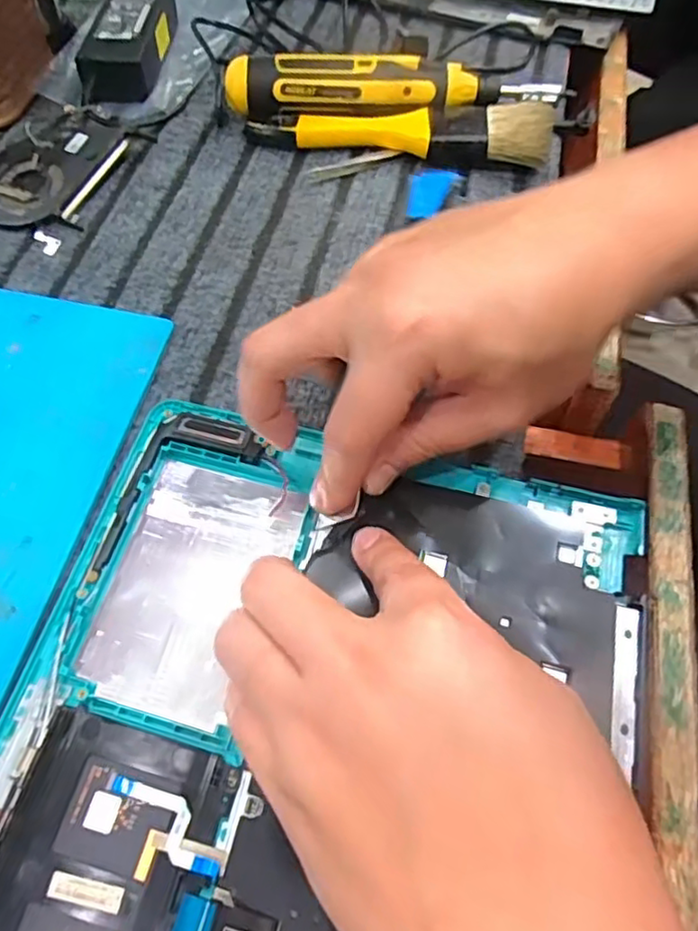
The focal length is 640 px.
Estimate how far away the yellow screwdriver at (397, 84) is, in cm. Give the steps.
Edges: (225, 102), (563, 86)
Physical size across the line of sight ~ 21.8 cm
Apparent size = sqrt((563 - 225)**2 + (102 - 86)**2) = 338 px
Distance = focal length * physical size / apparent size = 640 * 21.8 / 338 = 41.3 cm
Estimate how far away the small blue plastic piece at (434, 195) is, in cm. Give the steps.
Edges: (409, 183), (462, 183)
Physical size across the line of sight ~ 2.5 cm
Apparent size = 462 - 409 = 53 px
Distance = focal length * physical size / apparent size = 640 * 2.5 / 53 = 30.2 cm
